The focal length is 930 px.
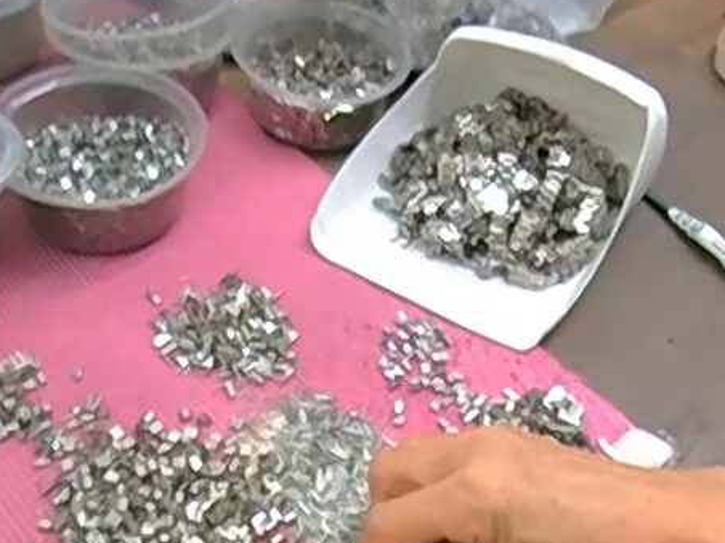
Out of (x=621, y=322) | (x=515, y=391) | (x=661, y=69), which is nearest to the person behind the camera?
(x=515, y=391)

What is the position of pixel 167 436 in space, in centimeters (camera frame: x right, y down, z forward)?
(-9.0, 7.6, 42.9)

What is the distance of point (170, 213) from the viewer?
506 millimetres

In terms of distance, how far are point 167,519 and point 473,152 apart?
0.891 feet

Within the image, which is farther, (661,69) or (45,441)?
(661,69)

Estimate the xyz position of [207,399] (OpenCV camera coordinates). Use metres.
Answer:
(-0.075, 0.062, 0.448)

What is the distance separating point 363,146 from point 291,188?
0.050 metres

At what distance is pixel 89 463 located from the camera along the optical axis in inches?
16.11

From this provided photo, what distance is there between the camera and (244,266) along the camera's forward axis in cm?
50.9

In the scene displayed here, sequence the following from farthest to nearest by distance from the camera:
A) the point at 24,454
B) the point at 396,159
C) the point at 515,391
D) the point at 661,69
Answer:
the point at 661,69
the point at 396,159
the point at 515,391
the point at 24,454

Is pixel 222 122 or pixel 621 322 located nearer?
pixel 621 322

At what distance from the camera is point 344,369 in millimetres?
467

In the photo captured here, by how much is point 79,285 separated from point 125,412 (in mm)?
92

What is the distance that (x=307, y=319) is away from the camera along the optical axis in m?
0.487

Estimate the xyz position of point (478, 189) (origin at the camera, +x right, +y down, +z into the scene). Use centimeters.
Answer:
(6.6, -4.7, 53.1)

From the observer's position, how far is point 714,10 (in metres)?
0.757

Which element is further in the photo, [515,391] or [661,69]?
[661,69]

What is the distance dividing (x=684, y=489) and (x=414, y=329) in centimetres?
17.9

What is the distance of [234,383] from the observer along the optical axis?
455mm

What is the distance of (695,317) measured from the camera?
0.526 meters

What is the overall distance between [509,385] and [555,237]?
0.106m

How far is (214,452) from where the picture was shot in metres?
0.426

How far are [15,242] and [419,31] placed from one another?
29.5 centimetres
